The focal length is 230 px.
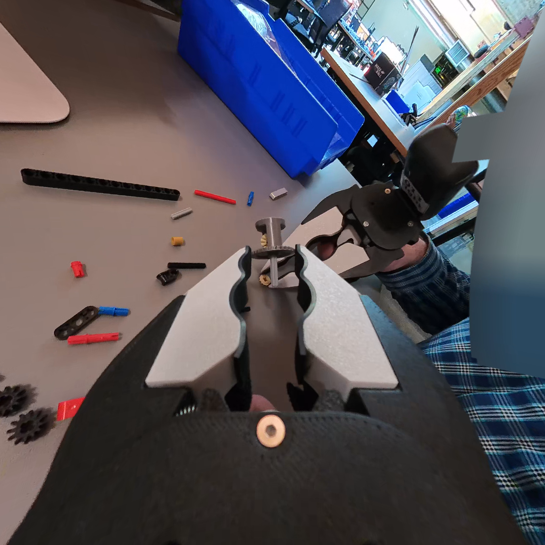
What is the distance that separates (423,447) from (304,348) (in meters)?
0.035

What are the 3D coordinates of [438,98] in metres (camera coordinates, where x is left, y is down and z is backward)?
(-3.329, -3.495, -4.596)

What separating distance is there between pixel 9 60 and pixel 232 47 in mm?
243

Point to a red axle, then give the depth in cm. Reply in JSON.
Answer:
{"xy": [214, 197], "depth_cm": 24.9}

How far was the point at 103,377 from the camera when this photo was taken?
63 mm

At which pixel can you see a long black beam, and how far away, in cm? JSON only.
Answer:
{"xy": [100, 185], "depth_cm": 17.6}

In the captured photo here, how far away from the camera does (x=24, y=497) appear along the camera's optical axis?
0.326ft

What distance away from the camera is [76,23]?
25.6 centimetres

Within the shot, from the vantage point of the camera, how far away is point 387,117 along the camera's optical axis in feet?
4.933

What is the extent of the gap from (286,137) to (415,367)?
0.360m

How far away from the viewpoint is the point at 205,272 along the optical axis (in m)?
0.204

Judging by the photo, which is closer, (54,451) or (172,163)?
(54,451)

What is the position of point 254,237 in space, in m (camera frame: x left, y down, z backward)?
(0.020, -0.040, -0.263)

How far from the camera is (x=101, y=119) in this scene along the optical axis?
215mm

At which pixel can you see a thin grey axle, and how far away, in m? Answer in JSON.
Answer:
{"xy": [274, 272], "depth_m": 0.148}

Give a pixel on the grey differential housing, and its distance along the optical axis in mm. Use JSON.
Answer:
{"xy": [270, 237], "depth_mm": 142}

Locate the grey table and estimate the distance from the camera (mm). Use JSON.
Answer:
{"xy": [123, 123], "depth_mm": 228}

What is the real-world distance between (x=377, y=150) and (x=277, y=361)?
7.688 feet

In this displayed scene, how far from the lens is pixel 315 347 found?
0.072 meters

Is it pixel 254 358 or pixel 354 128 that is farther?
pixel 354 128

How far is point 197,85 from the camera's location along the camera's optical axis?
344 mm

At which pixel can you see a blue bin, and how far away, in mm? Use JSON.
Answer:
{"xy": [265, 88], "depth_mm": 319}
